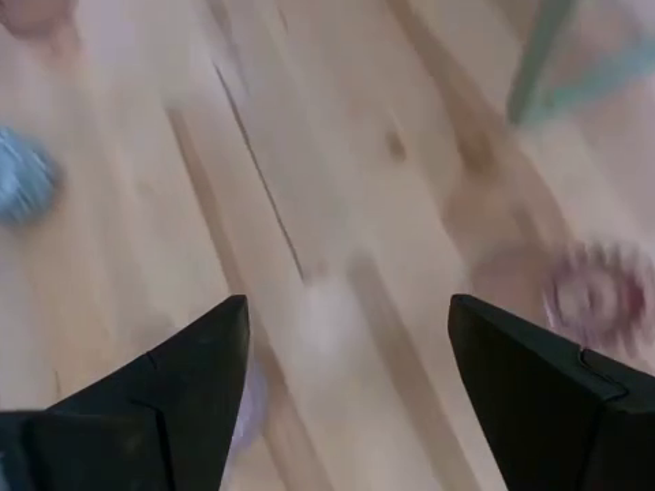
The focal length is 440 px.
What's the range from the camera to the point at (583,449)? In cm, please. 6.3
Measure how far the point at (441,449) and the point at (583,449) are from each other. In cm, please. 18.7
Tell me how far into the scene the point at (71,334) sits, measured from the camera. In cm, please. 28.6
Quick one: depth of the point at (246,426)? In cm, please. 25.3
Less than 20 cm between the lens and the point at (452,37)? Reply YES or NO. NO
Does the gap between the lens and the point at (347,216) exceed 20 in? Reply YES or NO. NO
